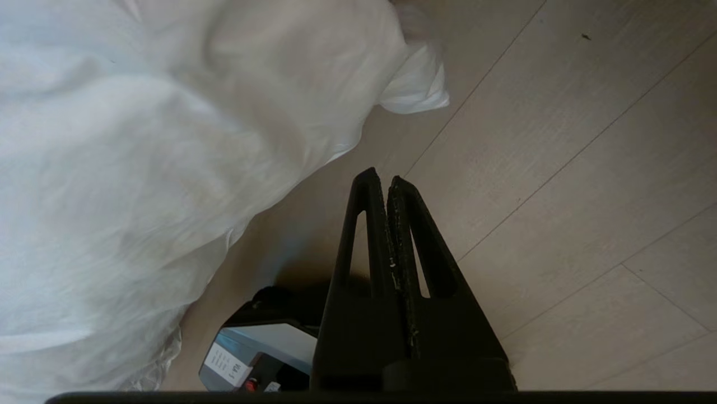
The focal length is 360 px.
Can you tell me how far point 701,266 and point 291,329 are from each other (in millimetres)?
774

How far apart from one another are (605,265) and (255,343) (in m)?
0.721

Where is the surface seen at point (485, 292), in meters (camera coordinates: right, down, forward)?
(0.289, 0.209, 0.812)

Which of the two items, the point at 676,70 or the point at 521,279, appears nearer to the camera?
the point at 676,70

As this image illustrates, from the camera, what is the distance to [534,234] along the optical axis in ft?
2.362

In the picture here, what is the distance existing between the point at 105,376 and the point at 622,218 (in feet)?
2.963

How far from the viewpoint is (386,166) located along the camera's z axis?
0.755 metres

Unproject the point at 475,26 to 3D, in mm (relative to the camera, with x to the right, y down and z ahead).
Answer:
(194, -287, 594)

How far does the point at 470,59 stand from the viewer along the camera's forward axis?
61.9cm

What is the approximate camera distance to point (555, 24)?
56.1 centimetres

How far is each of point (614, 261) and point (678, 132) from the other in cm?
26.2

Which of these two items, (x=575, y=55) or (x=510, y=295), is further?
(x=510, y=295)

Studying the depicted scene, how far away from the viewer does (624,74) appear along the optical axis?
0.560 metres

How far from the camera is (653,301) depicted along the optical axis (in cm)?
70.7

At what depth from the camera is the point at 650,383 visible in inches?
30.89

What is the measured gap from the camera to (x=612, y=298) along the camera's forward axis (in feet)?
2.395

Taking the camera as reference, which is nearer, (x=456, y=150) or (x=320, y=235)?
(x=456, y=150)
